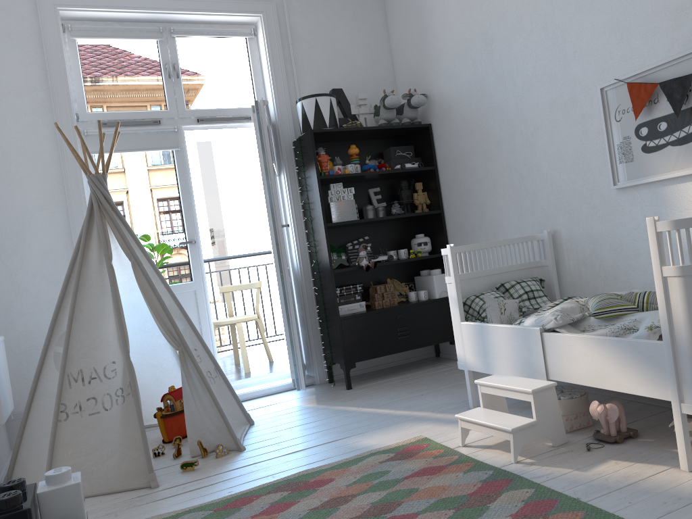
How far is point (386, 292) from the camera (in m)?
4.17
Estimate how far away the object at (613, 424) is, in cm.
230.8
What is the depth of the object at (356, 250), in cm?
419.7
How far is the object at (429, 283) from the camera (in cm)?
428.3
